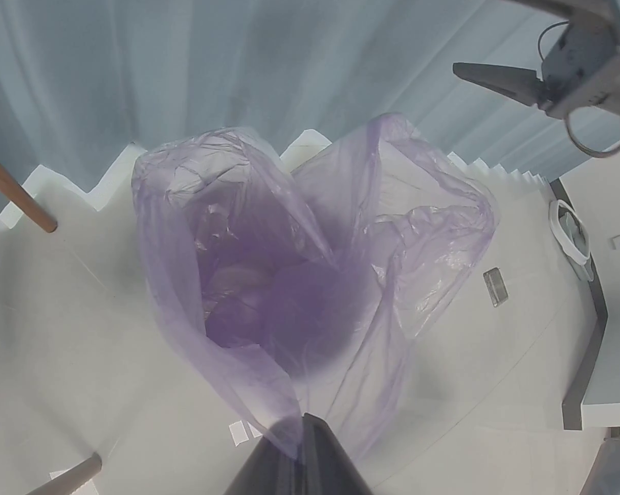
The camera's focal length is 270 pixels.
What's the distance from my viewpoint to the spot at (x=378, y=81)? Approximately 0.478 meters
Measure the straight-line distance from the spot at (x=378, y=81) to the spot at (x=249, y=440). Approximately 0.697 meters
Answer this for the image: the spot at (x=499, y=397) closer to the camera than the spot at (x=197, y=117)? No
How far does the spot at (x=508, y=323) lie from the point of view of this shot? Approximately 0.730 meters
